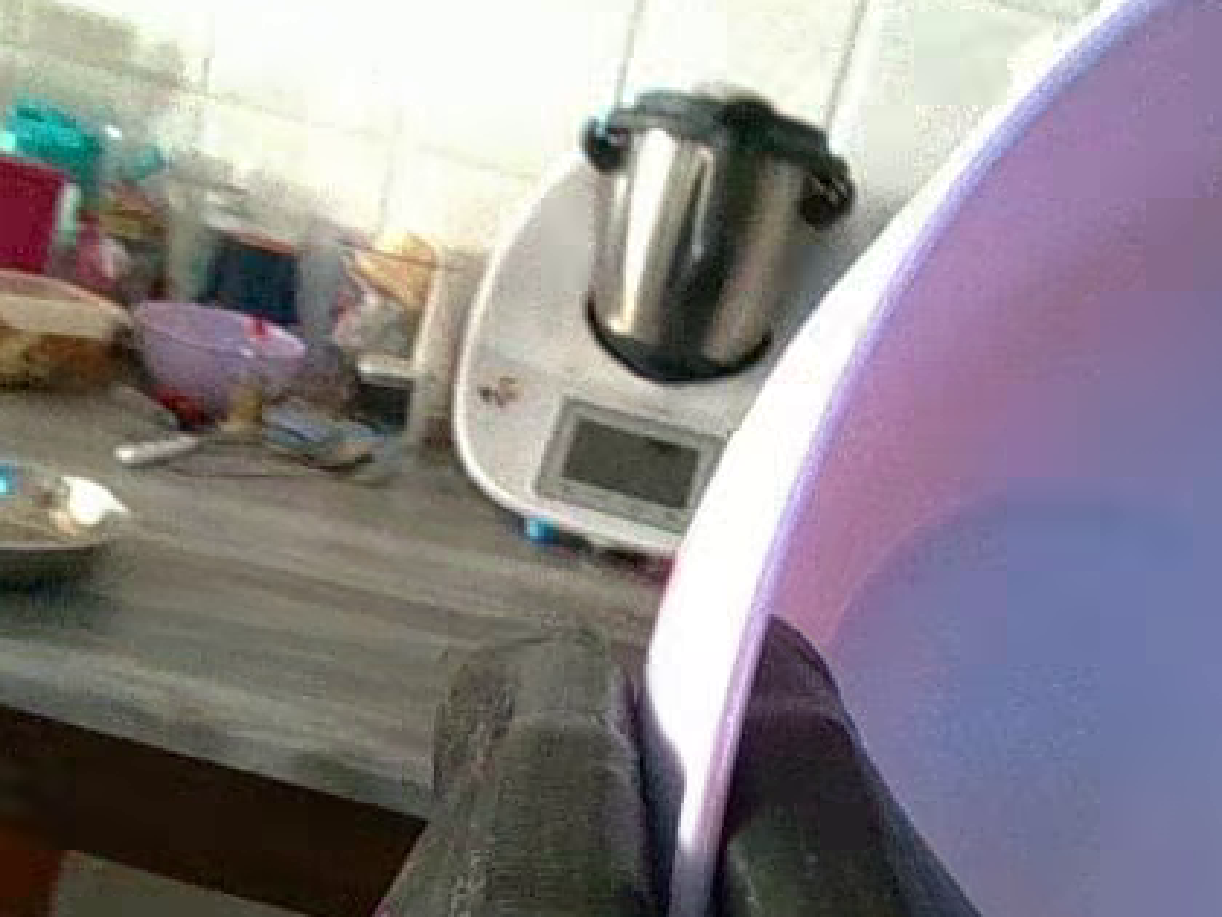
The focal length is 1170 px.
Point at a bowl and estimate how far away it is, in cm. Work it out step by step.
Location: (208, 356)
Edges: (139, 337), (284, 380)
Size in the image = sqrt((284 - 139)^2 + (380 - 337)^2) = 151 px
Actual size ≈ 11.9 cm
Distance = focal length * actual size / size in the image = 1170 * 11.9 / 151 = 92.2 cm
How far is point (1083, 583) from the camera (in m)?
0.125
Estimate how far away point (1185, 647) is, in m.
0.130
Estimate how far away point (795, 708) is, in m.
0.073
